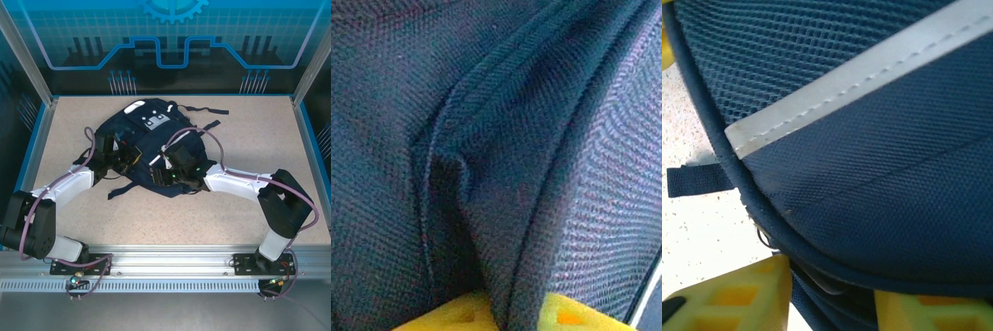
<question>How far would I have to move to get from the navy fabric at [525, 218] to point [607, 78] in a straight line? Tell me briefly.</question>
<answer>Estimated: 29 mm.</answer>
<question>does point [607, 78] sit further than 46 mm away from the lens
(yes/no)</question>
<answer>Yes</answer>
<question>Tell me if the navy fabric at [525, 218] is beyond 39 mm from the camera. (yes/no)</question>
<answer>Yes</answer>
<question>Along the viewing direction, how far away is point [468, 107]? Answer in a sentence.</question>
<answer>It's 97 mm away.</answer>
